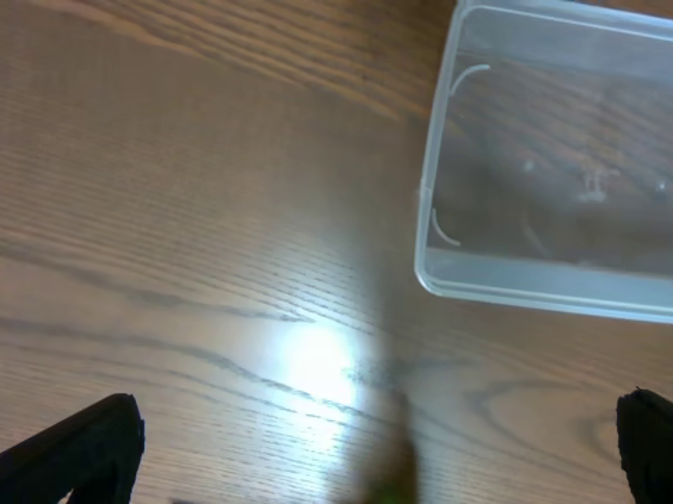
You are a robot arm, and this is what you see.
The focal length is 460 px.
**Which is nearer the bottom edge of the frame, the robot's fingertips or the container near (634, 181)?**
The robot's fingertips

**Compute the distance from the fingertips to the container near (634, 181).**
Approx. 37.7cm

